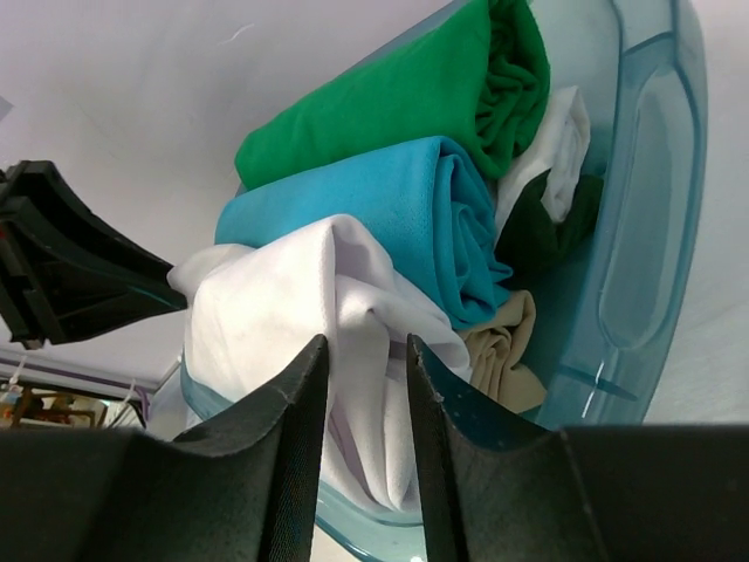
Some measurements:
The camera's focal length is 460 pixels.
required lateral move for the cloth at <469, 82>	right
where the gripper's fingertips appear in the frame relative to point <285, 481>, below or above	above
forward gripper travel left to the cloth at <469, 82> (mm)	101
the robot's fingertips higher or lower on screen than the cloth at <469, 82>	lower
